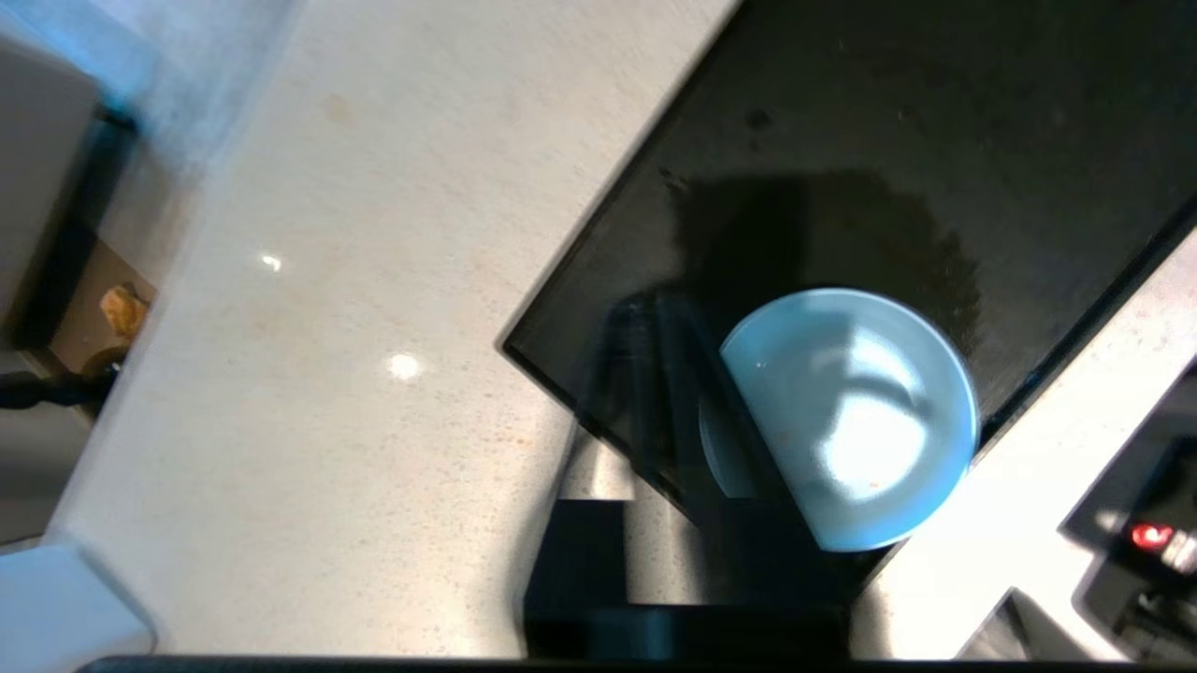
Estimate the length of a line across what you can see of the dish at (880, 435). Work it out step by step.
Physical size ≈ 12.3 cm
Opposite edges: (807, 291), (923, 520)
Size in pixels = √((923 - 807)² + (520 - 291)²) = 257 px
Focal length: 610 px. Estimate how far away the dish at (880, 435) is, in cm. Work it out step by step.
Distance from the camera = focal length × physical size / size in pixels = 610 × 12.3 / 257 = 29.2 cm
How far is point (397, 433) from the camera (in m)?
0.43
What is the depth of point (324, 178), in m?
0.46
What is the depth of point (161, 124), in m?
1.73
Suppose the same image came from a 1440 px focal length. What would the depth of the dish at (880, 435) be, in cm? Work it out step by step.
Distance from the camera = focal length × physical size / size in pixels = 1440 × 12.3 / 257 = 68.9 cm
